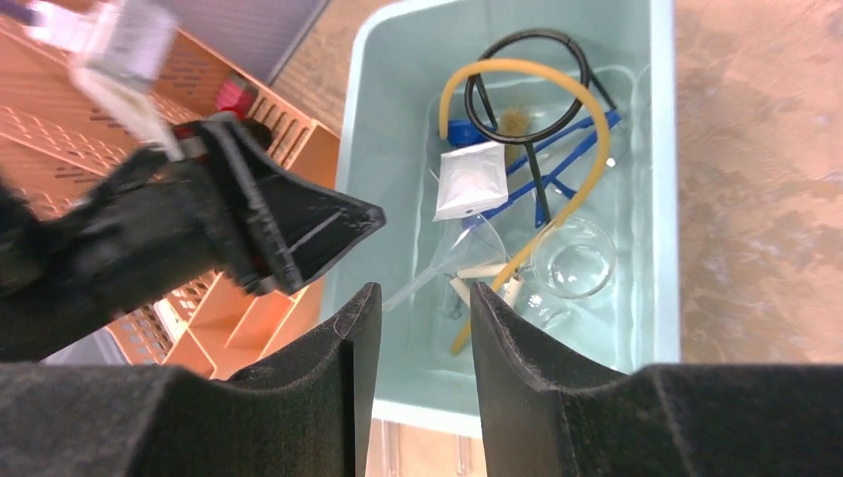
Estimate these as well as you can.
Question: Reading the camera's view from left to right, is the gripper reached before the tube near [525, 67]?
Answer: yes

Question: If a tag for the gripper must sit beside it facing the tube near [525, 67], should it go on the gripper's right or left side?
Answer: right

